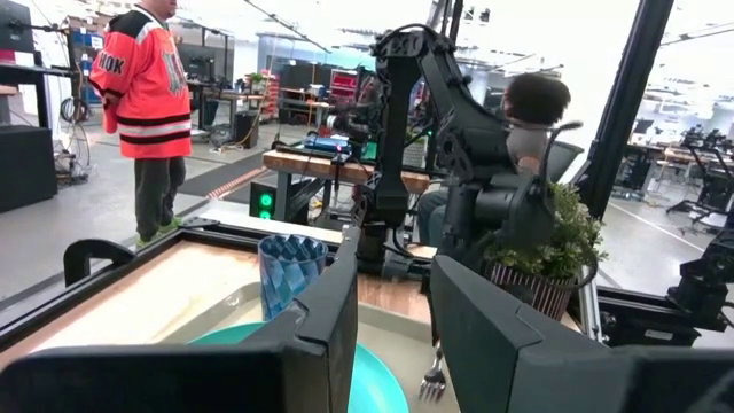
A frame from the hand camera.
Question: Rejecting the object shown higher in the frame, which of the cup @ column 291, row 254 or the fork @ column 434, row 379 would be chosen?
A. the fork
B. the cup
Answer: A

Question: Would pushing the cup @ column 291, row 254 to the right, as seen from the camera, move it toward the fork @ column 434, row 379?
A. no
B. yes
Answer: B

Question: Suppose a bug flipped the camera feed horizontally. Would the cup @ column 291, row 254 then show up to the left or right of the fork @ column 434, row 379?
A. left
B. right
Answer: B

